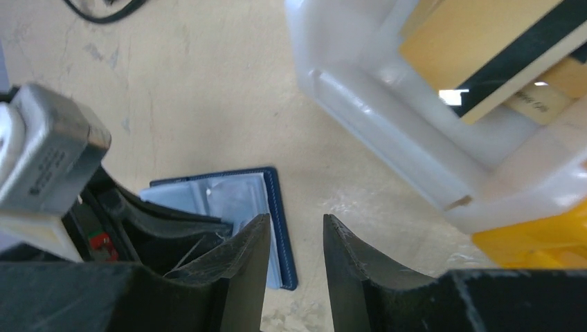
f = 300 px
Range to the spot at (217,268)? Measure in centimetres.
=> Roughly 7.8 cm.
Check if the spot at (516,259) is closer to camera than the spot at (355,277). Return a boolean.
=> False
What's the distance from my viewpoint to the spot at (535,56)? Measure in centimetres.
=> Roughly 12.8 cm.
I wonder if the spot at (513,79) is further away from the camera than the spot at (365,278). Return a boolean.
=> True
